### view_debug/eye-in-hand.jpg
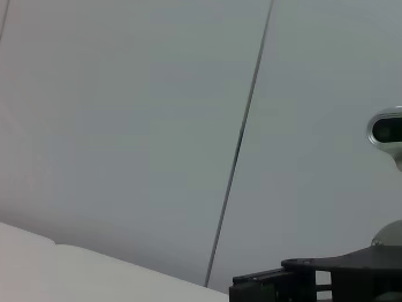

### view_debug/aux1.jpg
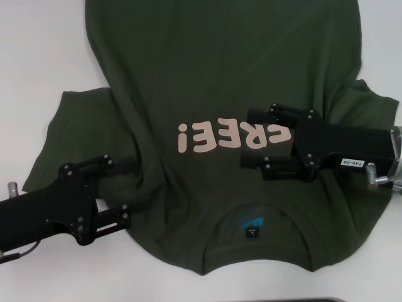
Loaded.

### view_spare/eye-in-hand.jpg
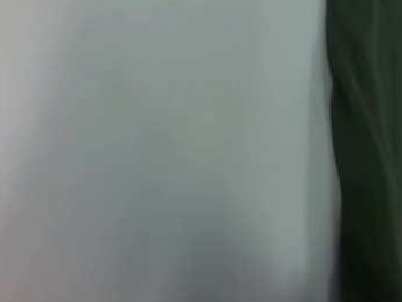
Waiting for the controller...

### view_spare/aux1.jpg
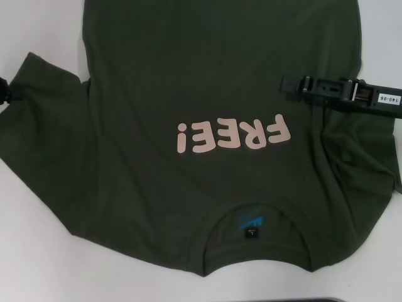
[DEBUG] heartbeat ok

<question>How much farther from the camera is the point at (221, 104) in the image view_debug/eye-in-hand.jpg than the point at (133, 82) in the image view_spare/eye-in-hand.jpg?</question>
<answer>25.6 inches</answer>
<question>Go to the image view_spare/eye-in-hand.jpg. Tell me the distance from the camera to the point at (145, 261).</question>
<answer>9.2 inches</answer>
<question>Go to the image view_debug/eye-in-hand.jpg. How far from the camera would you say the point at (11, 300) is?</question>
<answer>26.5 inches</answer>
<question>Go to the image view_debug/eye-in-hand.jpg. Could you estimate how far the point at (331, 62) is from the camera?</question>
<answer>33.6 inches</answer>
